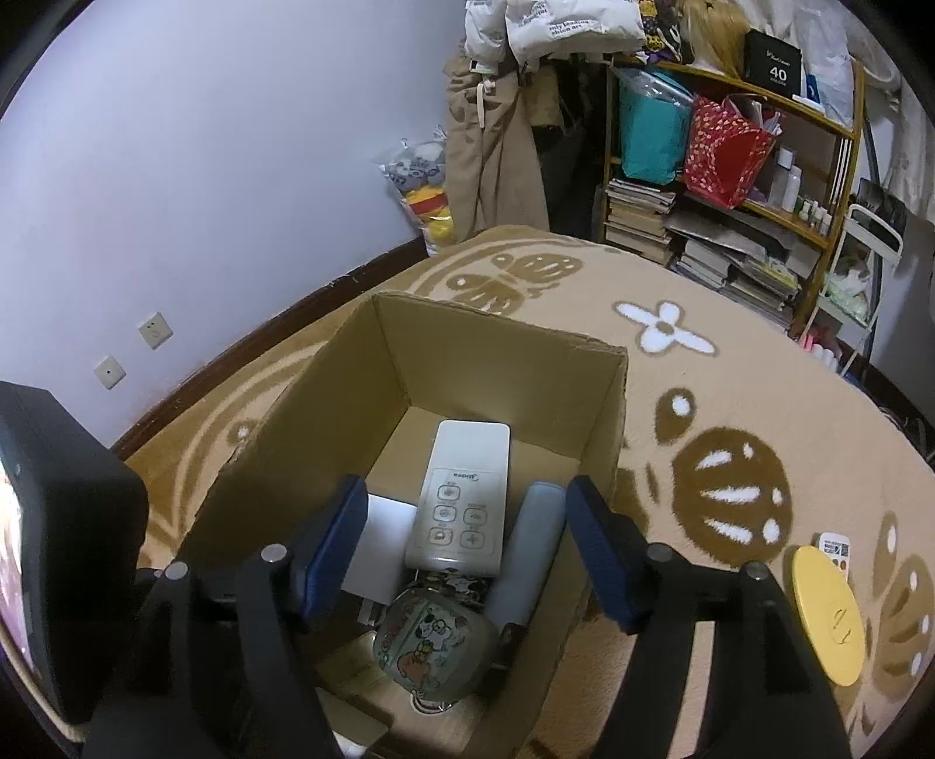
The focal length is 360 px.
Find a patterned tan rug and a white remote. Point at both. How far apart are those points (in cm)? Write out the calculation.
Patterned tan rug: pixel (751, 452), depth: about 21.5 cm
White remote: pixel (462, 501), depth: about 19.1 cm
Gap in the image plane: about 22.7 cm
Depth gap = 21.5 - 19.1 = 2.4 cm
Straight-line distance = sqrt(gap in the image plane^2 + depth gap^2) = sqrt(22.7^2 + 2.4^2) = 22.8 cm
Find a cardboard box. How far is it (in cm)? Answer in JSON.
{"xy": [407, 362], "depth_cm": 23.1}
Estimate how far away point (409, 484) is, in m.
0.232
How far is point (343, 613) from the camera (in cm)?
17.6
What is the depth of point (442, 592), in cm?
15.4
